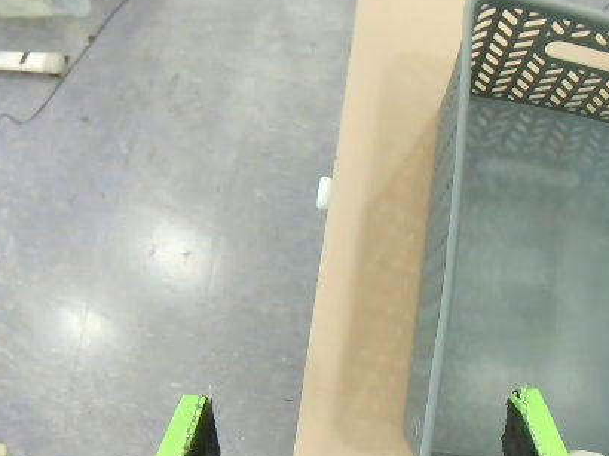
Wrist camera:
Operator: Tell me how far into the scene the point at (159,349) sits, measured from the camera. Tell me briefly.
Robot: 1.22m, roughly.
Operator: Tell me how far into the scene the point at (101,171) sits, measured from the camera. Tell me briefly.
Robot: 1.32m, roughly.
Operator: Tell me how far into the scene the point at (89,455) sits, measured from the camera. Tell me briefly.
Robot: 1.16m, roughly.
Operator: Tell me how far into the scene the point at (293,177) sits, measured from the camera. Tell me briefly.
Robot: 1.30m, roughly.
